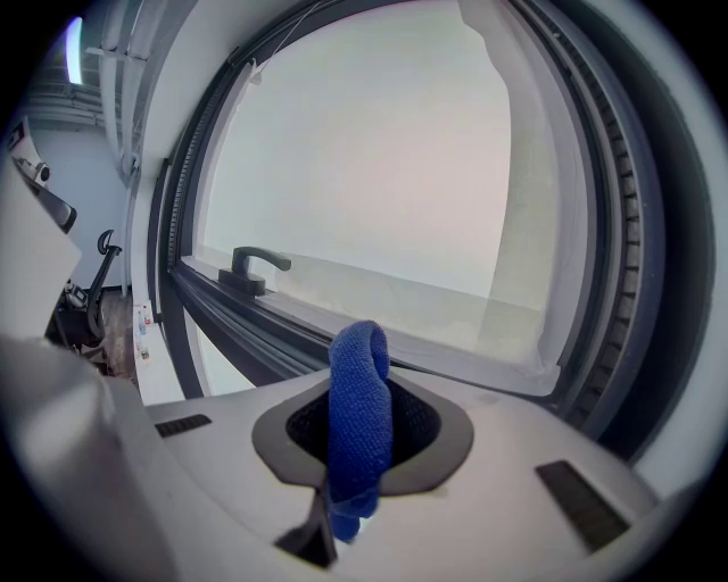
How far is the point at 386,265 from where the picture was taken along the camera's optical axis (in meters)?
0.17

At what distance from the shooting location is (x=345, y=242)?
18.1cm

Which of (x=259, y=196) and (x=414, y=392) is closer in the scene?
(x=414, y=392)

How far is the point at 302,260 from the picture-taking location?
0.21 m

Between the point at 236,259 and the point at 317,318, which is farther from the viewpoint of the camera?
the point at 236,259

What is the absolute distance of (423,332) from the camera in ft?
0.51

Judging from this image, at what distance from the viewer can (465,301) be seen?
0.14 m

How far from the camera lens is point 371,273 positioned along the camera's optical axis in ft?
0.56

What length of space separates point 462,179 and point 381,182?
7.7cm

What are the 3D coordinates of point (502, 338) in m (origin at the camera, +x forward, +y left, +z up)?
(0.125, -0.119, -0.046)

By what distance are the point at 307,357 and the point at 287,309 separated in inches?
2.94

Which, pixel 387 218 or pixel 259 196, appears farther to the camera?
pixel 259 196

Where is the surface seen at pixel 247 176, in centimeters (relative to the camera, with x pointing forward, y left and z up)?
(25.4, 22.8, 20.8)

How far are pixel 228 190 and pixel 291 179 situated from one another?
0.23 m

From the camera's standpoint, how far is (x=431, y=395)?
0.07m

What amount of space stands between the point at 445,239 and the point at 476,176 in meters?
0.07

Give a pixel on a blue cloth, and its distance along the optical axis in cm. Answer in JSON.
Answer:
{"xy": [360, 382], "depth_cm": 7.0}

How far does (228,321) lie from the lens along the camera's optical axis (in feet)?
0.57
